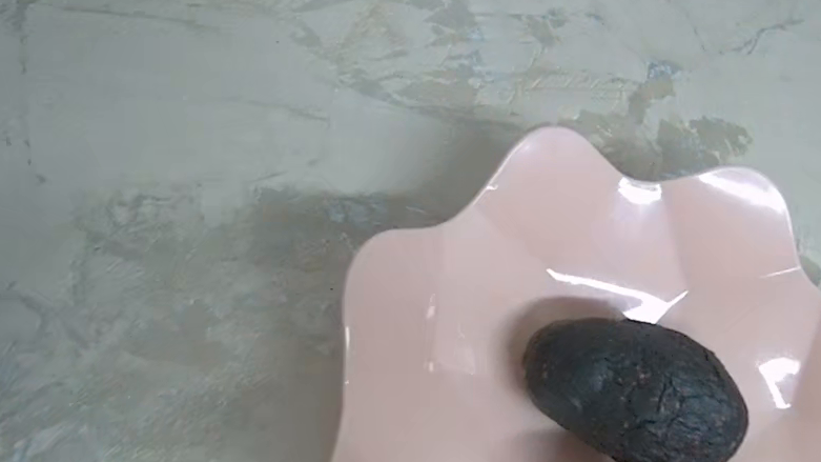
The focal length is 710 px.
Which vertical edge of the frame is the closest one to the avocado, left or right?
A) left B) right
B)
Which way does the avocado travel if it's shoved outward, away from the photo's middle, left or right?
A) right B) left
A)
